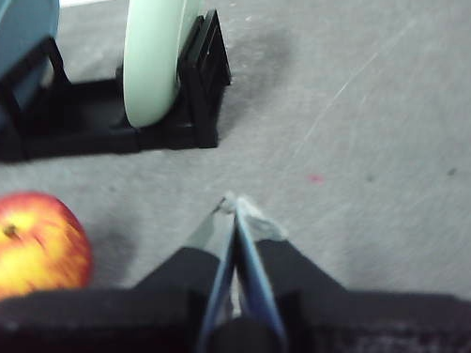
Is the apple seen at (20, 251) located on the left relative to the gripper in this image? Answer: Yes.
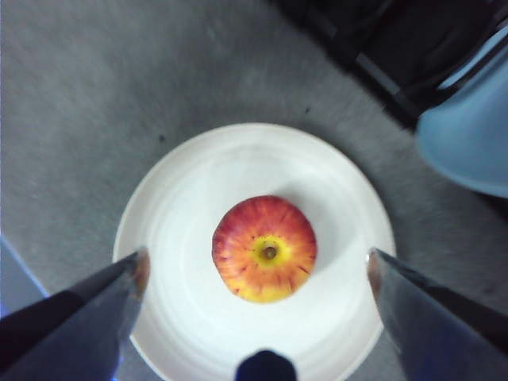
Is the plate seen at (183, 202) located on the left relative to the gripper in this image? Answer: Yes.
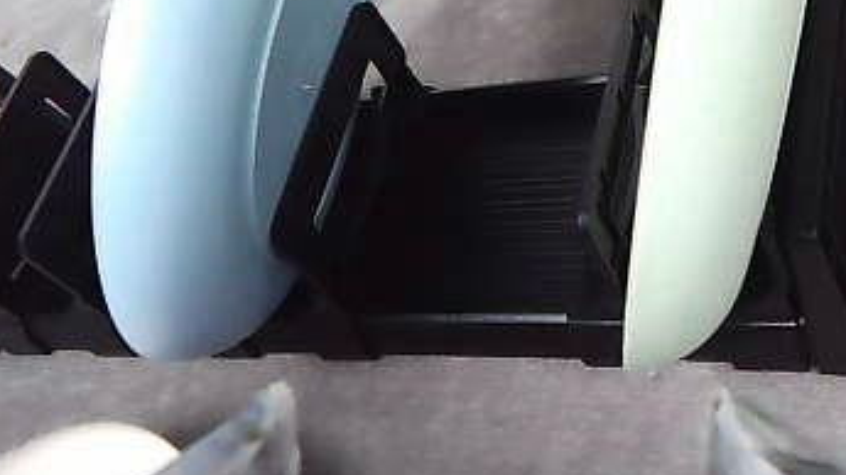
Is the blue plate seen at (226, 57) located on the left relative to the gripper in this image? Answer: Yes.
